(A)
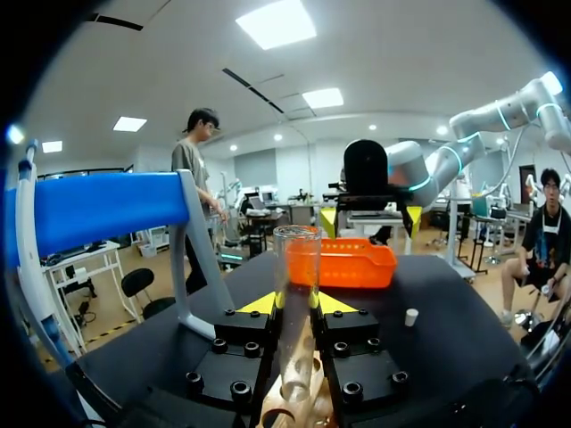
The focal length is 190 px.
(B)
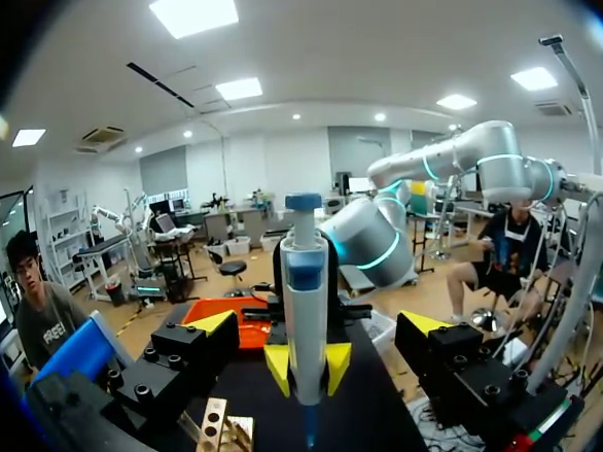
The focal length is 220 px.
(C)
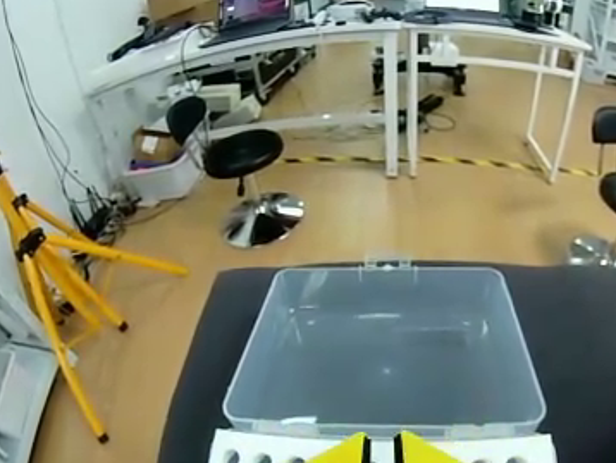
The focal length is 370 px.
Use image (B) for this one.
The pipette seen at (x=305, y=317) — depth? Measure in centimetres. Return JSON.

{"value_cm": 10.4}

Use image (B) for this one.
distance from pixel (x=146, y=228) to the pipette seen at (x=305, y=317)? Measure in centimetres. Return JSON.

{"value_cm": 332.2}

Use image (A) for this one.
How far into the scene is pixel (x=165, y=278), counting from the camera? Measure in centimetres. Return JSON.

{"value_cm": 214.4}

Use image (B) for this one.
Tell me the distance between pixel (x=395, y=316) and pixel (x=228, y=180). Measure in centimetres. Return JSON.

{"value_cm": 466.4}

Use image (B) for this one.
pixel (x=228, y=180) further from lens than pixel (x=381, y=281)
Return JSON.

{"value": true}

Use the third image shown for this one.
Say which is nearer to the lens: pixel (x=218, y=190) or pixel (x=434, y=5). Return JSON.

{"value": "pixel (x=434, y=5)"}

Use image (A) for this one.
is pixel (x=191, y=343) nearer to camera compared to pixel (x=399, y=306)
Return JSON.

{"value": true}

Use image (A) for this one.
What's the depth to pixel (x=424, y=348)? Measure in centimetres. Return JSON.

{"value_cm": 19.1}

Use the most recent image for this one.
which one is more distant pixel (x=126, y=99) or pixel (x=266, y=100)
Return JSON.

{"value": "pixel (x=266, y=100)"}

